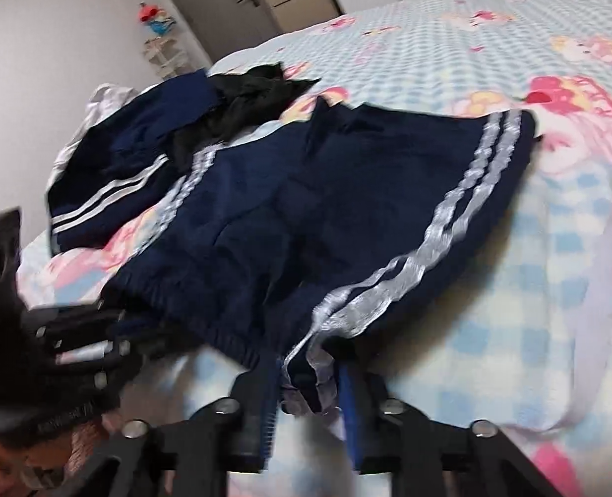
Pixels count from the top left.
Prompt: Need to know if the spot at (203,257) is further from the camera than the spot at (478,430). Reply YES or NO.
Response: YES

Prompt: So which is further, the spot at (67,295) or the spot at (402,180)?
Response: the spot at (67,295)

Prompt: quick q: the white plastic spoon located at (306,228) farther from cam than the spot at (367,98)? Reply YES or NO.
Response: not visible

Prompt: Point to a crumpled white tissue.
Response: not in frame

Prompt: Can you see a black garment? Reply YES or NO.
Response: YES

